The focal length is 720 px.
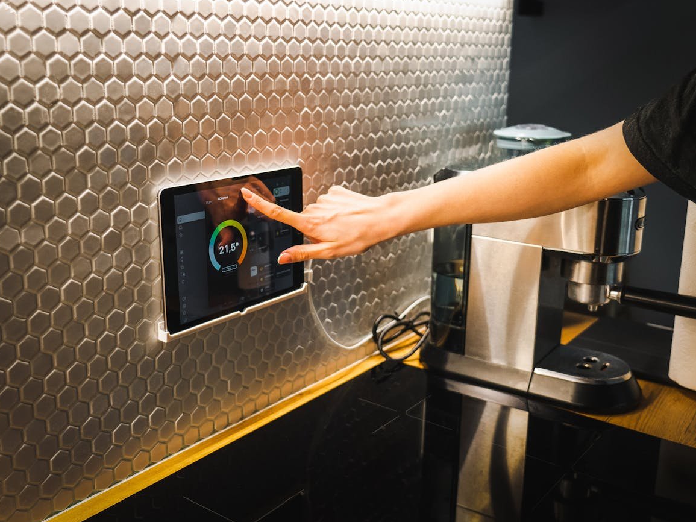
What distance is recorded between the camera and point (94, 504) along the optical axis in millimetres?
886

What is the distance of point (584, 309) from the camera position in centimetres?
155

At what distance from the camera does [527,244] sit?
44.8 inches

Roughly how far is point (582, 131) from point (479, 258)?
524 millimetres

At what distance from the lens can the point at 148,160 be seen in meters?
0.87

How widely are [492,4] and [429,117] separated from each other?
332 mm

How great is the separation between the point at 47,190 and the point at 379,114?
0.62 meters

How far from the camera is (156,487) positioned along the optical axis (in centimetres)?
90

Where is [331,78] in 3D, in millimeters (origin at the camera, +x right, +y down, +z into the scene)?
(-25, -282, 1118)

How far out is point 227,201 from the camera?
37.5 inches

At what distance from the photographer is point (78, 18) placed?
76cm

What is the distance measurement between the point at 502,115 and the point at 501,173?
939 mm

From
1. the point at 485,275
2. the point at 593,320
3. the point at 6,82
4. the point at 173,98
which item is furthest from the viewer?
the point at 593,320

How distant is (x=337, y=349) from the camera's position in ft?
4.11

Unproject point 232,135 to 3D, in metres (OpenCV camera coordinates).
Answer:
(-0.15, -0.17, 0.97)

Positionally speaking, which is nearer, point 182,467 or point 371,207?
point 371,207

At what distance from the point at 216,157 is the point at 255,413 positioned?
403 mm

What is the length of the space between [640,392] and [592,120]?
621 millimetres

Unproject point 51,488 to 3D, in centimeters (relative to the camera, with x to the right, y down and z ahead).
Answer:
(-35, 27, 85)

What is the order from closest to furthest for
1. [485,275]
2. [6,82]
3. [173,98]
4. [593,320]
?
1. [6,82]
2. [173,98]
3. [485,275]
4. [593,320]

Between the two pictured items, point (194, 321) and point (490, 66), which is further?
point (490, 66)

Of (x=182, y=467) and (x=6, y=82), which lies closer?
(x=6, y=82)

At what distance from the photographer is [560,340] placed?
51.7 inches
